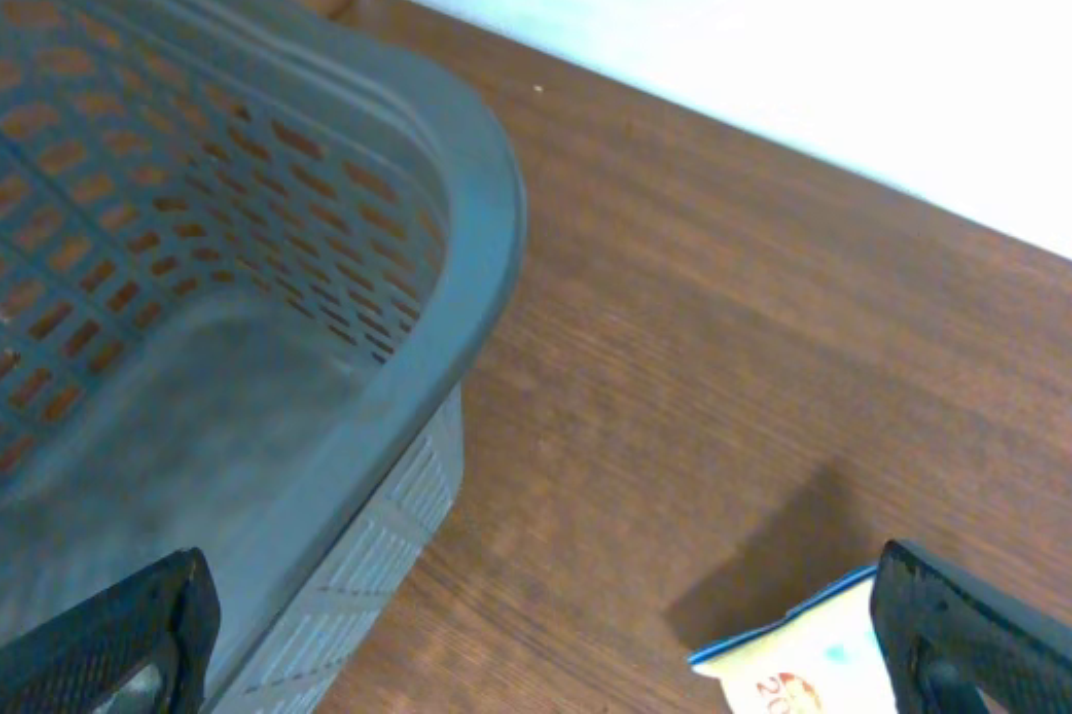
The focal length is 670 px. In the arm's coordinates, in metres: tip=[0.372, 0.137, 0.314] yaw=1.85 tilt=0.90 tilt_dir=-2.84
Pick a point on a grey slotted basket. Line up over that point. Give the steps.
Grey slotted basket: at (206, 192)
Going straight down, the gripper lands at: (561, 644)
Error right in the image ~ -0.192 m
Error up in the image ~ 0.216 m
Image right, in the arm's axes = (cos(yaw), sin(yaw)) = (cos(1.85), sin(1.85)) = (-0.276, 0.961)
Image up, in the arm's axes = (-sin(yaw), cos(yaw)) = (-0.961, -0.276)
Move = error right * image right + error up * image up = -0.192 * (-0.276, 0.961) + 0.216 * (-0.961, -0.276) = (-0.155, -0.244) m
New position = tip + move = (0.372, 0.137) + (-0.155, -0.244) = (0.217, -0.107) m
Length of the move = sqrt((-0.155)**2 + (-0.244)**2) = 0.289 m
Already lined up (within 0.02 m)? 0.289 >= 0.02, so no
